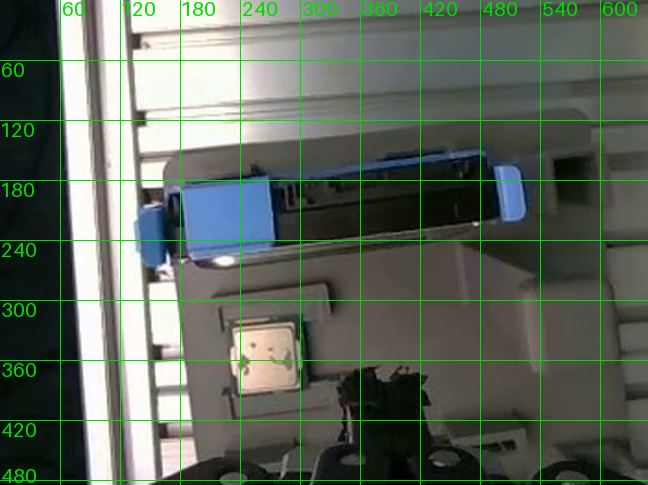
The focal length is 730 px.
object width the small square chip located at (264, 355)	0.036 metres
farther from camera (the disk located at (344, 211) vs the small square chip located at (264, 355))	The small square chip
